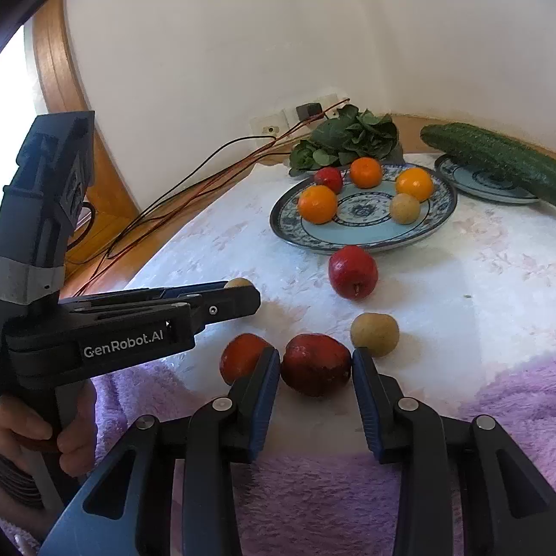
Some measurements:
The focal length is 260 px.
For my lab report, what is the width of the apple at (353,273), in cm? Answer: about 2.9 cm
Is the patterned plate at (470,180) or is the apple at (353,273) the farther one from the camera? Answer: the patterned plate
What's the distance between the round orange fruit at (365,170) and the apple at (353,273), in cm? Answer: about 15.3 cm
